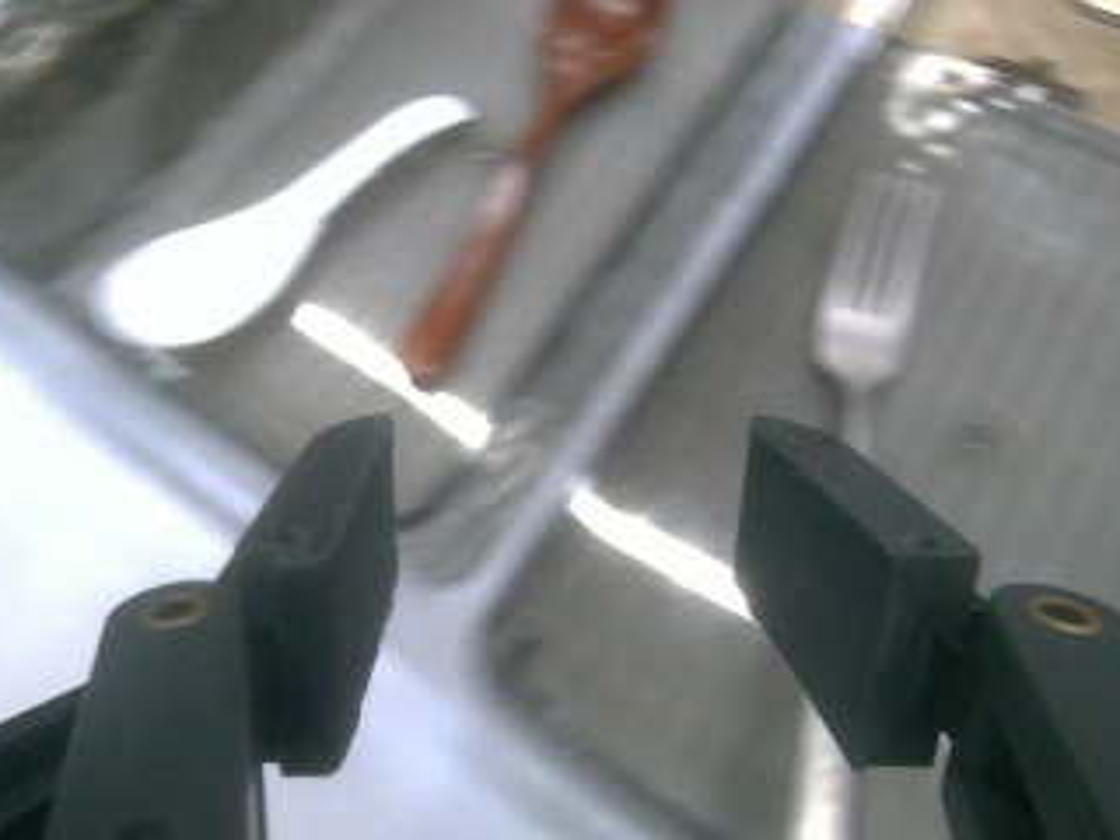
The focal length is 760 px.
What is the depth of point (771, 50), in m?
0.269
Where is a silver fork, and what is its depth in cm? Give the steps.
Position in the image: (869, 295)
Opposite edges: (819, 301), (911, 322)
Apparent size = sqrt((911 - 819)**2 + (322 - 301)**2) = 94 px
Physical size ~ 2.8 cm
Distance = focal length * physical size / apparent size = 760 * 2.8 / 94 = 22.6 cm
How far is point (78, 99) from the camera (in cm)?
28.1
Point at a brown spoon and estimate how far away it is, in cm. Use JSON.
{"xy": [600, 61], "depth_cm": 25.4}
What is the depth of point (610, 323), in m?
0.235
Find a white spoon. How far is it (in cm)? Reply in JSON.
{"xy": [204, 274], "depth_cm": 23.1}
